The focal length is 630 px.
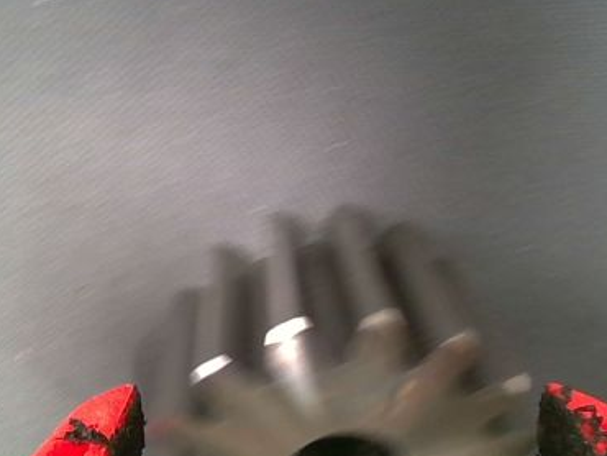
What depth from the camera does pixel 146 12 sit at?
0.272ft

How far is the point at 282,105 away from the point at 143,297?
0.039 m

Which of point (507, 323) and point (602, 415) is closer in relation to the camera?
point (602, 415)

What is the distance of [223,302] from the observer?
8.0 centimetres

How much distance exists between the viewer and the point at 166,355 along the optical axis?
10.6 cm

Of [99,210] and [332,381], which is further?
[99,210]

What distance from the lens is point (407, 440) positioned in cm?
7.6

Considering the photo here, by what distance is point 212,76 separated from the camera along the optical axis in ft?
0.286

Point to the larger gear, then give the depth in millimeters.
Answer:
[328,409], 72 millimeters

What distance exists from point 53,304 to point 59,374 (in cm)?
1.4

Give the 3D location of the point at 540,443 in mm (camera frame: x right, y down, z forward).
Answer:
(33, 30, 88)

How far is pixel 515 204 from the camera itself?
0.324 feet

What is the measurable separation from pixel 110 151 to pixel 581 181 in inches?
2.81

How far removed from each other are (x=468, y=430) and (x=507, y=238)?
0.117ft

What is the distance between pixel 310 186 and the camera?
0.313ft

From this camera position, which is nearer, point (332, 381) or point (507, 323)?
point (332, 381)

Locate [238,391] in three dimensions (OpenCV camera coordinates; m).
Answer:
(-0.007, 0.018, 0.070)

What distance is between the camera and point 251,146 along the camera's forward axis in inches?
3.62
